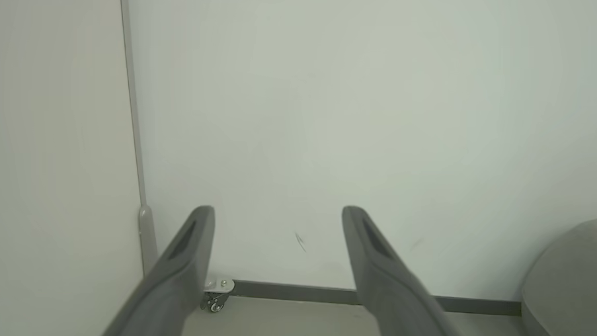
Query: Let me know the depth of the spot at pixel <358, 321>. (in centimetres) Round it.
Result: 72 cm
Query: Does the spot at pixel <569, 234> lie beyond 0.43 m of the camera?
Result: Yes
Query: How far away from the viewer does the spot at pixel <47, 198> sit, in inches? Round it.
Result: 14 in
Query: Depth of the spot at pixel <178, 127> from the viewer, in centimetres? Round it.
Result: 60 cm
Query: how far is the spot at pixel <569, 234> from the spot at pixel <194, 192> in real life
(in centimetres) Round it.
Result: 75 cm
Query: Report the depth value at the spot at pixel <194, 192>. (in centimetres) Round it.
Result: 65 cm
